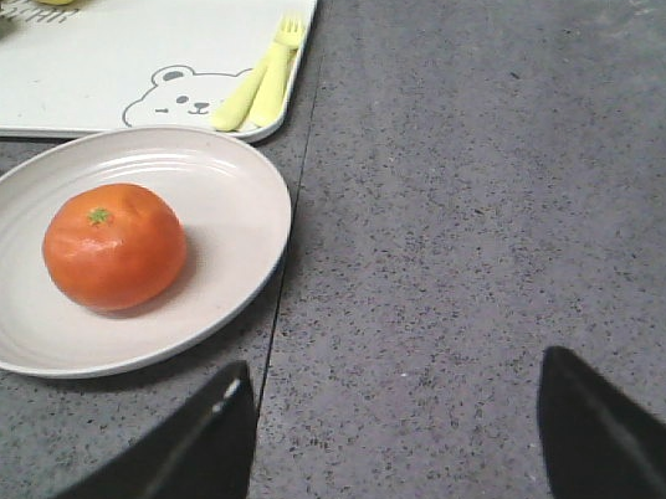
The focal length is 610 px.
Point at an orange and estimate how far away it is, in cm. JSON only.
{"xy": [114, 250], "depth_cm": 31.3}
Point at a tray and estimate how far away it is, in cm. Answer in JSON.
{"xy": [150, 49], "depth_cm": 54.7}
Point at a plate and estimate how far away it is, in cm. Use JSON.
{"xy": [225, 190], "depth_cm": 41.3}
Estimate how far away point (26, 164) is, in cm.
39.9
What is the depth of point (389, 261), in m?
0.377
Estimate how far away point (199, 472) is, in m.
0.084
